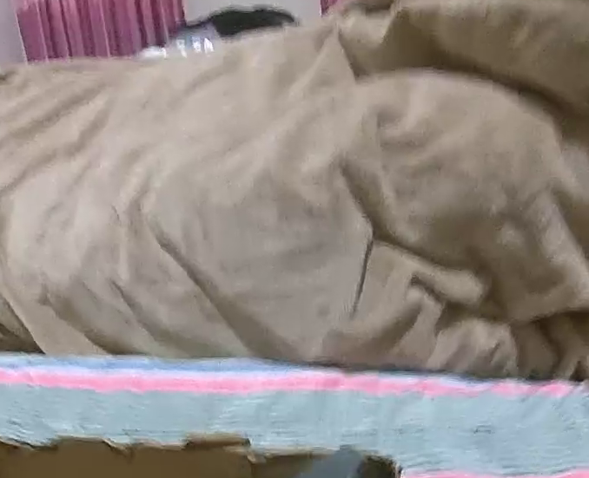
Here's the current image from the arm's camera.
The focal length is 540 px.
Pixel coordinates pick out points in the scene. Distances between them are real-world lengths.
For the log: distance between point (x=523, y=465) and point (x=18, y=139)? 623 mm.
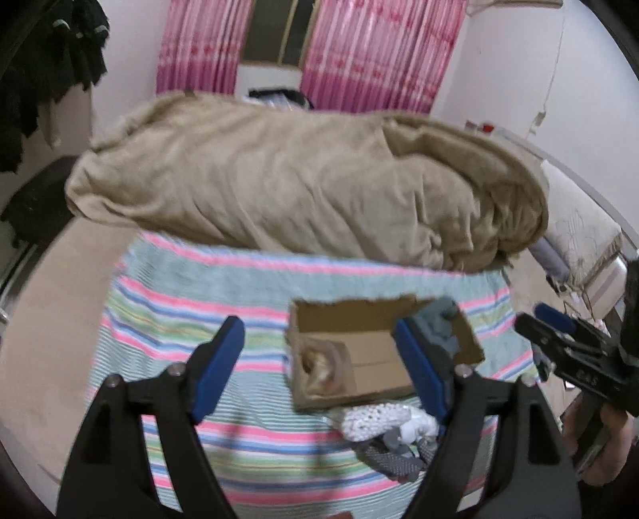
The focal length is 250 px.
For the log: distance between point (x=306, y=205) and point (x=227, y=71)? 2387 mm.
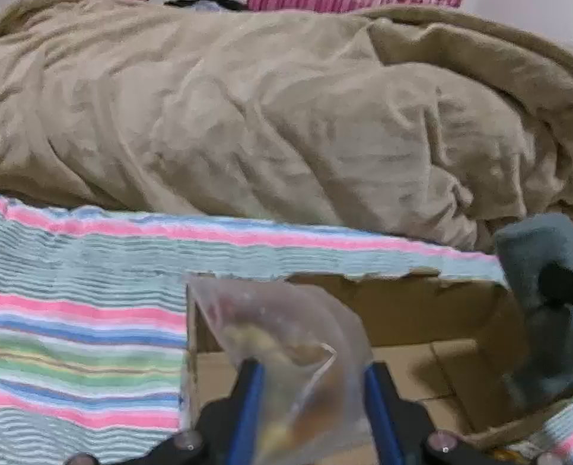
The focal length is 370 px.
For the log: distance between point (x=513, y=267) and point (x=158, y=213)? 306 mm.
